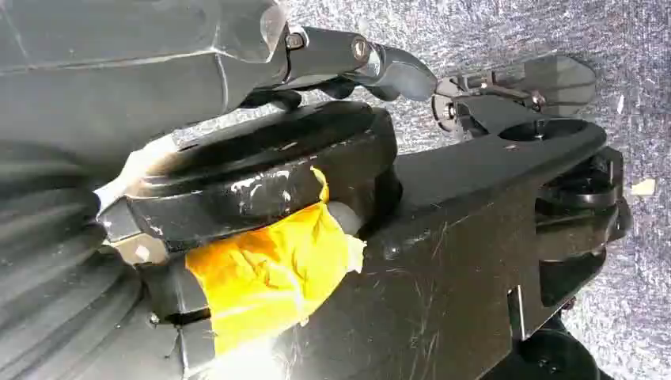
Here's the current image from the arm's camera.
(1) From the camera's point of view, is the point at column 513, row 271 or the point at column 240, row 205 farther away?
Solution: the point at column 513, row 271
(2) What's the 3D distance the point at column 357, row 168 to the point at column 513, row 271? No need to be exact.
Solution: about 9 cm
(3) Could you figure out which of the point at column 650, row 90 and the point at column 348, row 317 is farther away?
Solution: the point at column 650, row 90
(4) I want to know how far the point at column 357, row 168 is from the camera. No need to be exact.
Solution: about 12 cm
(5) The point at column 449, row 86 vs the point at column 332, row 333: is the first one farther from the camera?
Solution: yes
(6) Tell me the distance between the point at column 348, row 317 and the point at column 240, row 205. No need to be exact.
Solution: about 6 cm
